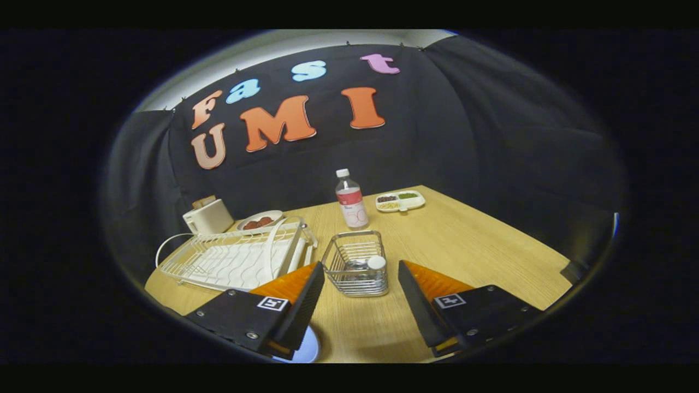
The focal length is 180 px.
What's the camera depth reading for the point at (402, 102)? Roughly is fine. -> Somewhere near 0.66 m.
In this photo, does the point at (330, 210) lie less than 0.4 m from the point the shot was taken from? Yes or no? -> no
What's the depth of the point at (311, 177) in this frame? Roughly is fine. -> It's 0.73 m away.
please estimate depth for the point at (456, 302)
Roughly is fine. -> Its depth is about 0.07 m.
Can you tell me which is farther away, the point at (218, 180) or the point at (347, 76)? -> I think the point at (218, 180).
The point at (232, 127) is how far from the camera? Roughly is fine. -> About 0.62 m.
Find the real distance, not the image one, between the point at (330, 210) and the point at (311, 177). Roughly is fine. -> I get 0.20 m.
